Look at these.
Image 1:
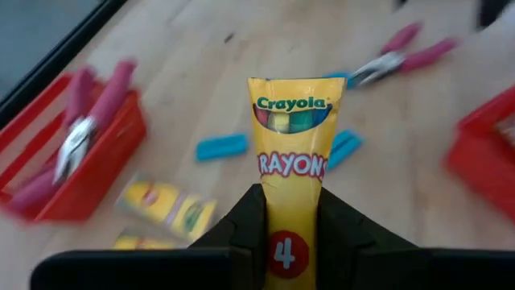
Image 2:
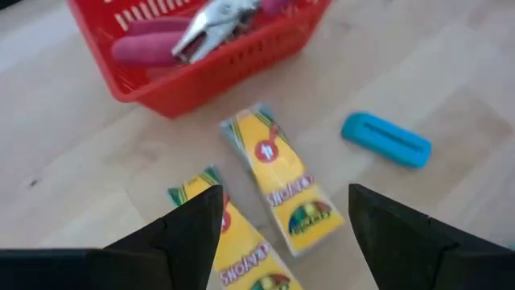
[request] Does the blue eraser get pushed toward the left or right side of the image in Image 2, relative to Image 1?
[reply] Right
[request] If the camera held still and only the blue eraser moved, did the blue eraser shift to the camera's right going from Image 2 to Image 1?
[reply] No
